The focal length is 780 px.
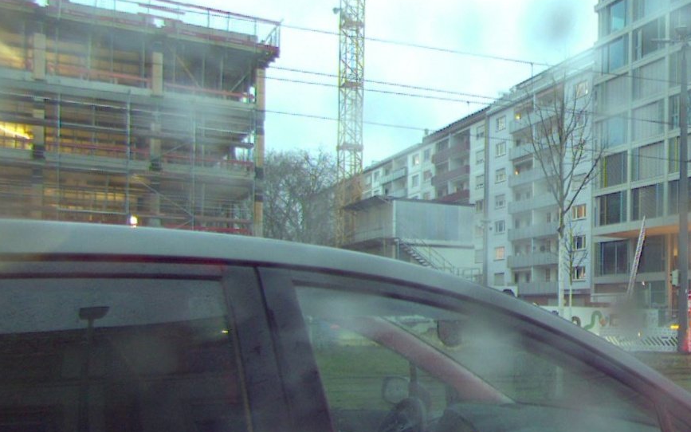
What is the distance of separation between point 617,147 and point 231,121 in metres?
31.6

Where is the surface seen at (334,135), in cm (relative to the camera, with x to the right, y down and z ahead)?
(-66, -651, 6930)

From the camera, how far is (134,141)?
5302 cm

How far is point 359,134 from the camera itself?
68.3 metres

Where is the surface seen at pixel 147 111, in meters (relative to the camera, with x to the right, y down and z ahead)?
(-9.85, -5.03, 44.30)

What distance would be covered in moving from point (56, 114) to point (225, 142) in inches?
392

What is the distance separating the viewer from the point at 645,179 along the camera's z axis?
58.4m

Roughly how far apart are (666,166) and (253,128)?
3015 centimetres

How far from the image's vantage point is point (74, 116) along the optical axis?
1956 inches

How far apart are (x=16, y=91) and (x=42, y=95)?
46.1 inches

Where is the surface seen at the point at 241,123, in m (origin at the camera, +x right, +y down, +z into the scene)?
(-5.85, -5.23, 49.97)

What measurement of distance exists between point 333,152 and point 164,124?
20.6 meters

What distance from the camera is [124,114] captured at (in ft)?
143

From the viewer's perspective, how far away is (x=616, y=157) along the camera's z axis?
6205 centimetres

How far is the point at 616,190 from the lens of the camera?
6139cm

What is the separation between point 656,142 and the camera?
57.8 m

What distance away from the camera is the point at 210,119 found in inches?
1892
